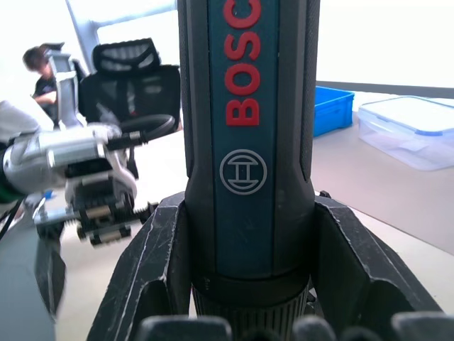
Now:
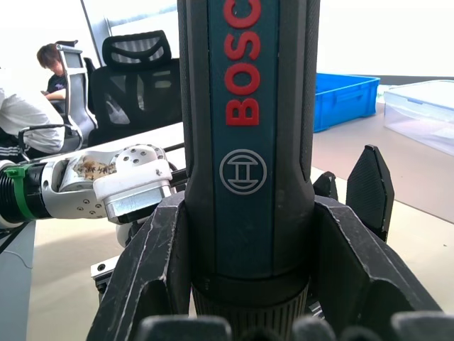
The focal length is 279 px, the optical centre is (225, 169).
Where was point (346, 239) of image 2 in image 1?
on the gripper
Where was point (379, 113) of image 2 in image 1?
[355, 124]
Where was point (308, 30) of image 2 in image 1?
on the gripper
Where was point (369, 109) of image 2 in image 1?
[347, 120]
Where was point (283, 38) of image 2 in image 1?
on the gripper
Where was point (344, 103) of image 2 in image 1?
[323, 116]
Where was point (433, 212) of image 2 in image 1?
[392, 222]
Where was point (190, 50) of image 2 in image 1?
on the gripper
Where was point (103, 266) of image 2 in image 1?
hidden
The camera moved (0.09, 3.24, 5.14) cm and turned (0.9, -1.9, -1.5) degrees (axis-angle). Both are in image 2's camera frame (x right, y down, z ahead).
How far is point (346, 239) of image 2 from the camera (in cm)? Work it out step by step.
Match in image 1: it moves with the camera, so can't triangulate
Depth by eye ≈ 6.1 cm
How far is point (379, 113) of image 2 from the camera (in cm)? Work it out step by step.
Match in image 1: (355, 124)
Lens distortion: small
Corrected for the turn = (355, 124) rotated by (-0.9, 1.9, 1.5) degrees = (367, 131)
Parallax in y = 131 − 113 = 18 px
Pixels from centre = 131 − 169 = -38 px
Depth = (focal length × move down − pixels from centre × move ahead) ÷ parallax = (279 × 3.24 − (-38) × 5.14) ÷ 18 = (903.96 − (-195.32)) ÷ 18 = 1099.28 ÷ 18 = 61.1 cm
